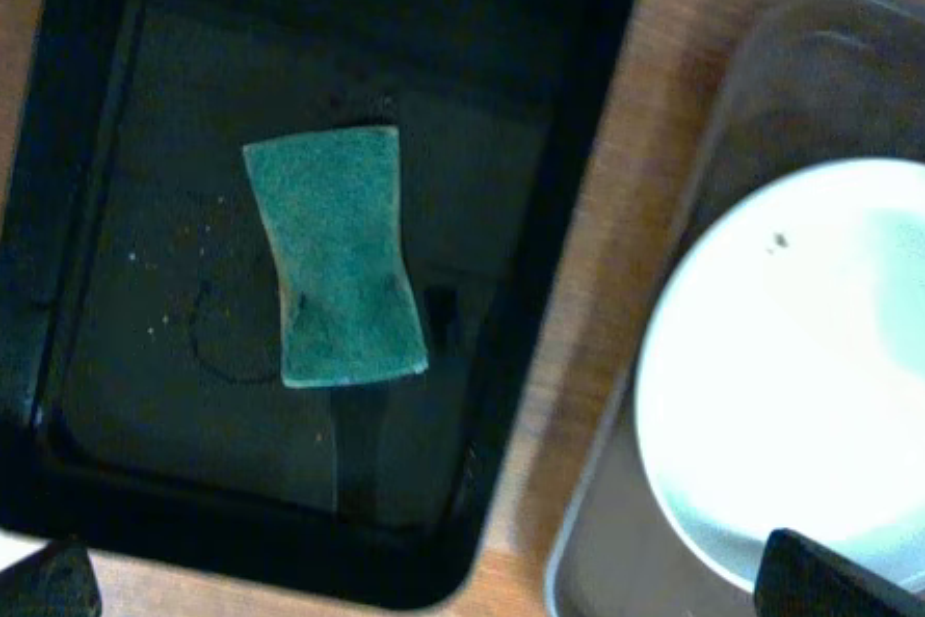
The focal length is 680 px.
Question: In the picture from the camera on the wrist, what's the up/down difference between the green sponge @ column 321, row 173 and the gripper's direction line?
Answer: Up by 1.8 cm

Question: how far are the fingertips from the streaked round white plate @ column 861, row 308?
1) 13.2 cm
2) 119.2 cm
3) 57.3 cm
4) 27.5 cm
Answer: 4

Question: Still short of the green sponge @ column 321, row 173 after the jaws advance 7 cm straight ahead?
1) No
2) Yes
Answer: 2

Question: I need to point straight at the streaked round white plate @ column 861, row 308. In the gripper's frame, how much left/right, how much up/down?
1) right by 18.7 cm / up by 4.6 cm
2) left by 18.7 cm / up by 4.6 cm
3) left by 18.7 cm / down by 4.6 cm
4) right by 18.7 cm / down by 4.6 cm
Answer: 4

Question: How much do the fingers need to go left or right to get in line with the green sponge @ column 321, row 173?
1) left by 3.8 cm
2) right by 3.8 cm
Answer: 1

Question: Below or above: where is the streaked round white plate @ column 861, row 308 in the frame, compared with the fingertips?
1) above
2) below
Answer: 1

